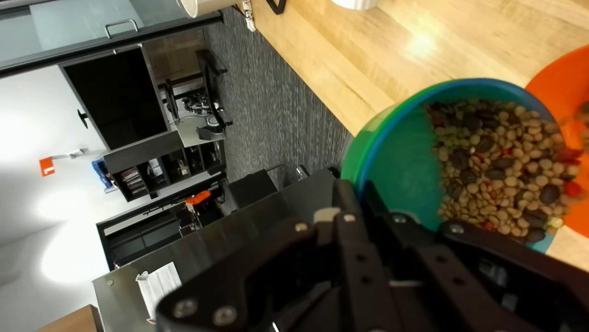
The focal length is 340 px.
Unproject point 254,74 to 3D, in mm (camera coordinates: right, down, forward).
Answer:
(-355, -801, 2945)

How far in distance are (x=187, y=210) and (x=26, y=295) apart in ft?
7.133

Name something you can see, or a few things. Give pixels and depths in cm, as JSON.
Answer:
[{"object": "orange bowl", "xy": [559, 87], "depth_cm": 20.7}, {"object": "green bowl", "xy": [404, 157], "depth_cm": 20.2}]

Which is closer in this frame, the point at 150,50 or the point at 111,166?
the point at 150,50

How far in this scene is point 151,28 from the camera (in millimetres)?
2959

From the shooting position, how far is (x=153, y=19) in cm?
301.5

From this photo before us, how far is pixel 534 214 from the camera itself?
6.89 inches

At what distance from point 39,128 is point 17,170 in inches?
26.57

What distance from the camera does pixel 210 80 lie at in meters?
4.020

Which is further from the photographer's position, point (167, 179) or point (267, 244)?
point (167, 179)

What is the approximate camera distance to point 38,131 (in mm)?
3551

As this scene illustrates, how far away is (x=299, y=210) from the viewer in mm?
2200

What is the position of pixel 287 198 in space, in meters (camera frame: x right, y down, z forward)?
(-0.047, 0.220, 2.252)

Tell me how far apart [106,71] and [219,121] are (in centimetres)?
140.3

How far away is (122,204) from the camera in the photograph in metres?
4.852

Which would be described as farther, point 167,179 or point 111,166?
point 167,179

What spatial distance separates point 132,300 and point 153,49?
2.479 m

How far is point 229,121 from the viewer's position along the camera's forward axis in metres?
4.231
